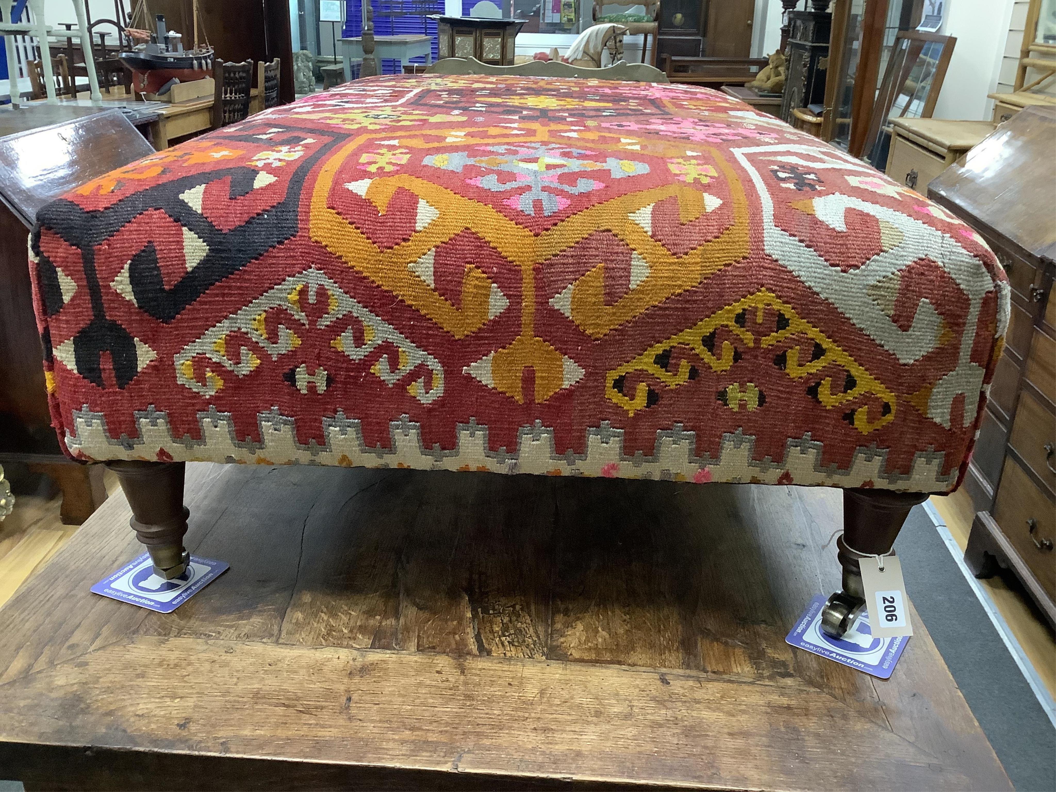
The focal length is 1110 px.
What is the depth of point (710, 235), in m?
0.877
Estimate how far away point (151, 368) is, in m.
0.911
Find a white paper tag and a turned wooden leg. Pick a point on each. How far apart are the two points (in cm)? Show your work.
White paper tag: at (886, 597), depth ≈ 97.4 cm
Turned wooden leg: at (864, 543), depth ≈ 97.7 cm
Gap across the image ≈ 5.0 cm
Depth gap = 97.7 - 97.4 = 0.3 cm
Total distance = √(gap across the image² + depth gap²) = √(5.0² + 0.3²) = 5.0 cm
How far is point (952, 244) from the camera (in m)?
0.864
